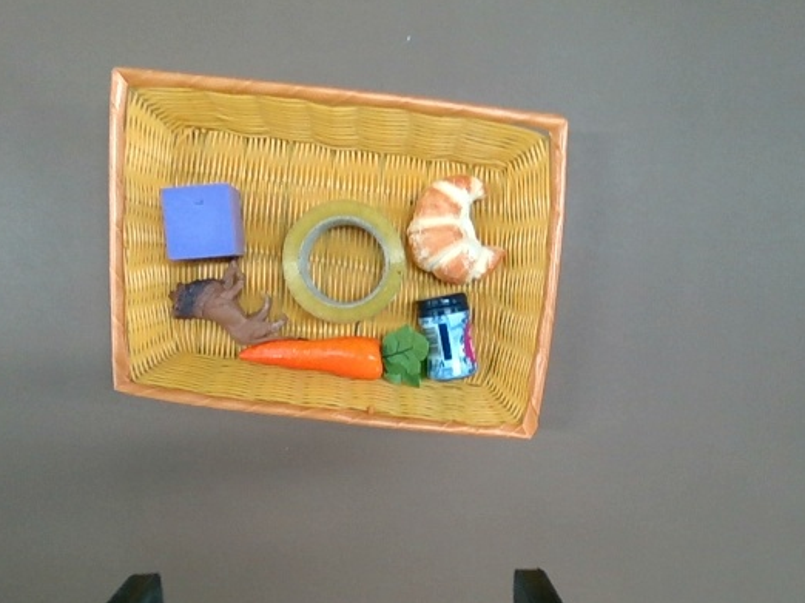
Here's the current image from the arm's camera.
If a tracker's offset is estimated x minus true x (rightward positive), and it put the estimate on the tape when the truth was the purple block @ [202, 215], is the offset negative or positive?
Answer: Positive
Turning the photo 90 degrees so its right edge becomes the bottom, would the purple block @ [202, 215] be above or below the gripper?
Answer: Above
